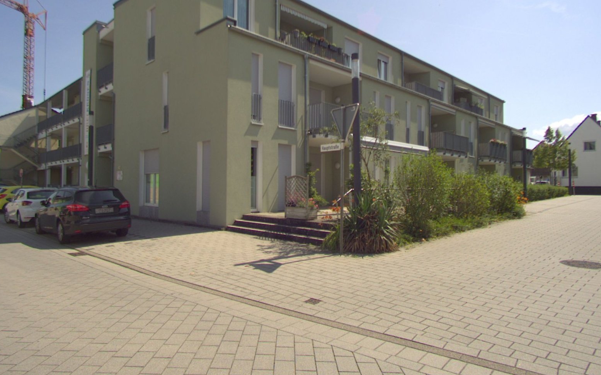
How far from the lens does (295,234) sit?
1024 centimetres

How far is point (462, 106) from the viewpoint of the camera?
2818 centimetres

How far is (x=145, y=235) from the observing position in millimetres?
11523

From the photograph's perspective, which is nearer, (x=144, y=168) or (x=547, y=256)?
(x=547, y=256)

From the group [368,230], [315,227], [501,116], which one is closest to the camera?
[368,230]

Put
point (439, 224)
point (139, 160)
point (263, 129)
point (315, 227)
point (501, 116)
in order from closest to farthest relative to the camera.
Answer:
point (315, 227) → point (439, 224) → point (263, 129) → point (139, 160) → point (501, 116)

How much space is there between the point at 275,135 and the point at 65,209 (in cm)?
682

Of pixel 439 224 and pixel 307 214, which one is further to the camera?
pixel 439 224

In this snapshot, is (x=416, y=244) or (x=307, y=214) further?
(x=307, y=214)

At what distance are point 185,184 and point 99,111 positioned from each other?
34.0 feet

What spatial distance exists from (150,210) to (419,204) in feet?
34.4

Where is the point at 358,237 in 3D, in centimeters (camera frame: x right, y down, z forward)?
(124, 105, 846)

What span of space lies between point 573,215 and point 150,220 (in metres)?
18.1

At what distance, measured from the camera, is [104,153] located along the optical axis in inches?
773

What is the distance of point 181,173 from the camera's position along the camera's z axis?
45.0ft

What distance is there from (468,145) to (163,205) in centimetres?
1851

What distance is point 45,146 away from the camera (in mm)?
39053

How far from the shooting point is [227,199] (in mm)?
11859

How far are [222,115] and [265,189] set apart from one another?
2815 mm

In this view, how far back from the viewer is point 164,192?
1460 centimetres

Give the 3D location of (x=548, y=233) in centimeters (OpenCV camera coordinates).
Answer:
(726, 130, 1188)

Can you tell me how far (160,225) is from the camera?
46.3 ft

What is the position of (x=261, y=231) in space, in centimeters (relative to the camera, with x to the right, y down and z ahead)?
(-112, 122, 1104)
